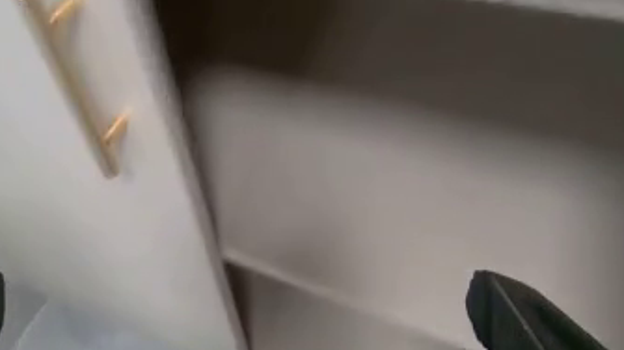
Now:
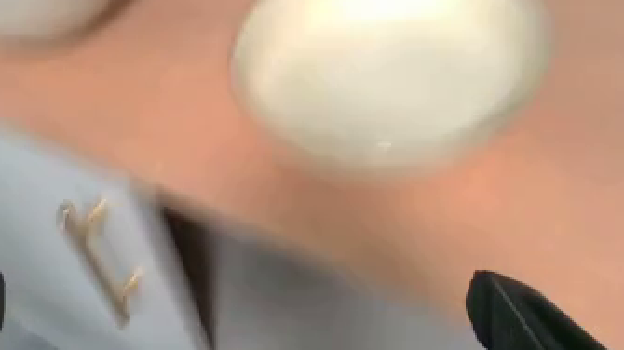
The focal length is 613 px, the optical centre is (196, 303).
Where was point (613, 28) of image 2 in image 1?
out of view
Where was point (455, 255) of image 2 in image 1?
out of view
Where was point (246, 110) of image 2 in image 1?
out of view
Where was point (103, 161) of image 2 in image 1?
out of view
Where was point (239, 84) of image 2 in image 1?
out of view
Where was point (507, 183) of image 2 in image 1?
out of view
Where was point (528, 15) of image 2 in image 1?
out of view
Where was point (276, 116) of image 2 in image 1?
out of view
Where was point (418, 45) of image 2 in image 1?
out of view
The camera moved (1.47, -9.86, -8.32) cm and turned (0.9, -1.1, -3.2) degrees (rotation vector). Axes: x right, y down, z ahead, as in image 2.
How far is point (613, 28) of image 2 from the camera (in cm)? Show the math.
Same point in image 1: out of view, so can't triangulate
Estimated depth ≈ 30.6 cm
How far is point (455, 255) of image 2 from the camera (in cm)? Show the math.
Same point in image 1: out of view, so can't triangulate
Estimated depth ≈ 24.5 cm
